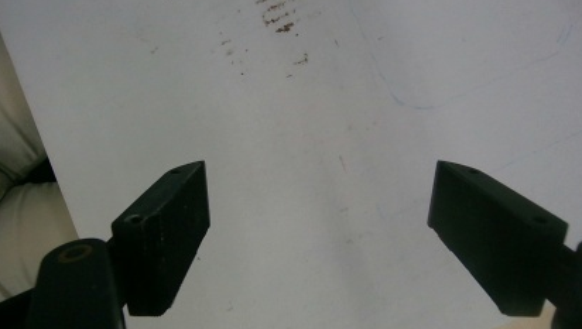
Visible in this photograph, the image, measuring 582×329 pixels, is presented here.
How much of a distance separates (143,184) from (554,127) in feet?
1.190

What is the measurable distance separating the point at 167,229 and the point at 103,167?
0.237 metres

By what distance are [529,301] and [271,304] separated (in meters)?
0.222

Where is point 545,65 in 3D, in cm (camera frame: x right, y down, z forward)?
(22.6, -8.8, 26.9)

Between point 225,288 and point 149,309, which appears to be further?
point 225,288

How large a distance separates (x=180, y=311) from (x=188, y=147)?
5.54 inches

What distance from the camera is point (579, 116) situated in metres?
0.267

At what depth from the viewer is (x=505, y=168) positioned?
26.6 centimetres

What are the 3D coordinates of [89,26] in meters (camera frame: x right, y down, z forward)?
(-0.181, -0.125, 0.273)

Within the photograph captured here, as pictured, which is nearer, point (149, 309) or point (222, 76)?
point (149, 309)

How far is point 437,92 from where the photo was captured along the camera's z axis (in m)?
0.269

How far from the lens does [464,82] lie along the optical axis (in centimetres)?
26.9

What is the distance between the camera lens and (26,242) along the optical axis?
37.5 centimetres

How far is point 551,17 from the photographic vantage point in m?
0.271

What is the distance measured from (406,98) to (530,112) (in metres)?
0.110

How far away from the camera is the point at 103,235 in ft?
0.868

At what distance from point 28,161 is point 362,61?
0.439m

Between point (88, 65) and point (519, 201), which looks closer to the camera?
point (519, 201)

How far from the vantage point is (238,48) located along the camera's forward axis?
0.271 metres

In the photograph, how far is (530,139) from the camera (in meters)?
0.267

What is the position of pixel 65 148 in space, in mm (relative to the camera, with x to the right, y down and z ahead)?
(-199, -14, 268)
